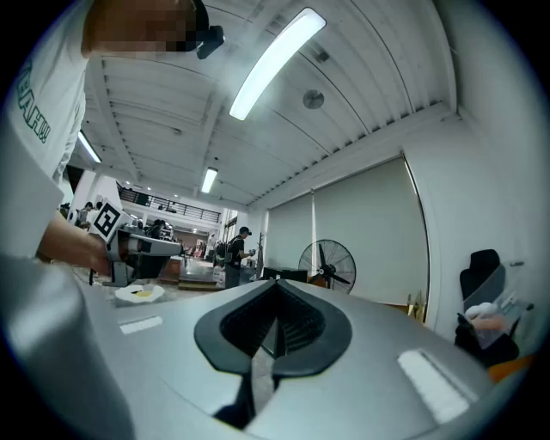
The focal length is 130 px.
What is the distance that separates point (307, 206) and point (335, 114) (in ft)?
5.800

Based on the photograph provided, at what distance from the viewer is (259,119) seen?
1528 millimetres

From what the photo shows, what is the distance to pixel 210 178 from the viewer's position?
7.835 ft

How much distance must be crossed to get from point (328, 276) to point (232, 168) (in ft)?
8.738

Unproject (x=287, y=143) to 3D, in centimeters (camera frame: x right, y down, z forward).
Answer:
(17.0, -120.8, 193.8)

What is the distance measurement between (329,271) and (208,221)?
16.060 ft

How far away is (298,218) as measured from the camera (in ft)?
9.389

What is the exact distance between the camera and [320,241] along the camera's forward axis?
1.610 m

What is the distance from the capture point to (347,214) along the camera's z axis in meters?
1.924

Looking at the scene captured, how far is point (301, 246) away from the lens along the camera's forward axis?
8.573 feet

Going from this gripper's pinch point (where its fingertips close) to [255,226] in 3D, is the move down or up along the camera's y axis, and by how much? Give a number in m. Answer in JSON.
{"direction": "down", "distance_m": 0.202}

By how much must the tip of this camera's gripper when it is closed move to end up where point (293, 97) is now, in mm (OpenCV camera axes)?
(200, -1470, 1088)

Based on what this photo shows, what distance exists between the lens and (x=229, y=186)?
11.334 ft

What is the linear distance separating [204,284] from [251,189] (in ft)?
10.290

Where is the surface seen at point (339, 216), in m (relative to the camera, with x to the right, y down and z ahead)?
(1.043, -0.039, 2.037)

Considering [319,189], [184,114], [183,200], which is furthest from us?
[183,200]

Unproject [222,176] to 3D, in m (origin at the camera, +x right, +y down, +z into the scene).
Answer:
(-1.326, -1.016, 2.941)

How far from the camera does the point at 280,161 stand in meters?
2.370

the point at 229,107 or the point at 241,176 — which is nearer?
the point at 229,107

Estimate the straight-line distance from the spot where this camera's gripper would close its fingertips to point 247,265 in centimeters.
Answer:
397.8

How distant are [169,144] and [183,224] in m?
3.664

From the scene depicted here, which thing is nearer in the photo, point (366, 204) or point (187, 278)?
point (366, 204)

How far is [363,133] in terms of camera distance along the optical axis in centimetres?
152.1

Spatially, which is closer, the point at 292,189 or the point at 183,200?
the point at 292,189

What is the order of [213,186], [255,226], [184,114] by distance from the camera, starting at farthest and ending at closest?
[255,226]
[213,186]
[184,114]

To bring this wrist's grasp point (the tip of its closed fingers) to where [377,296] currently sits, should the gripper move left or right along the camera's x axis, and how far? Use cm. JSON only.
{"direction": "right", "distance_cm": 129.0}

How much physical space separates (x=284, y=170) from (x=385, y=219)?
6.672 ft
